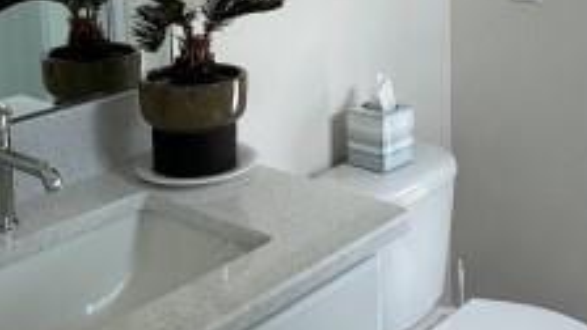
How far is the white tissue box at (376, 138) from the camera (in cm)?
219.5
